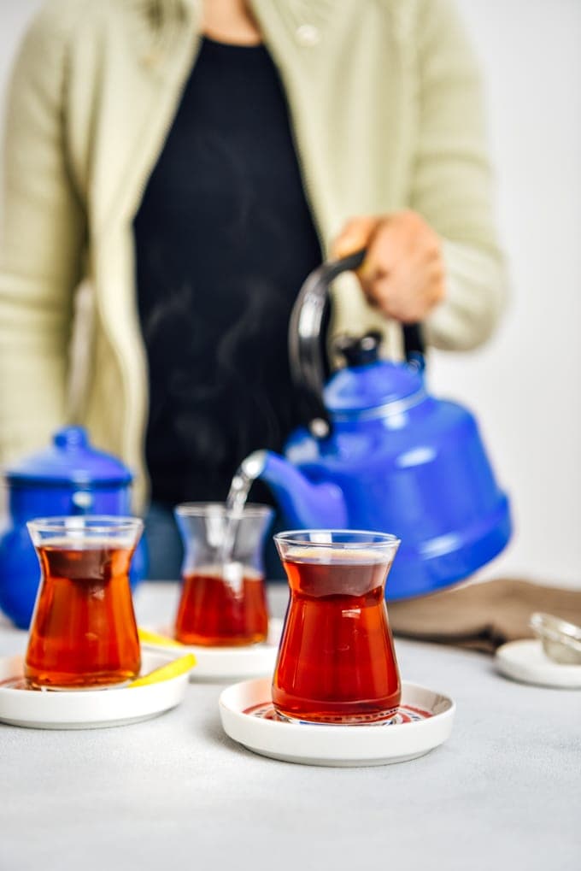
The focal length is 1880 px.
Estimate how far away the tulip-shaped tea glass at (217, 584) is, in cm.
99.4
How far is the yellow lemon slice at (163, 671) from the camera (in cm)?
87.8
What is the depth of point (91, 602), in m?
0.864
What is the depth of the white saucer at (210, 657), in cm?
94.1
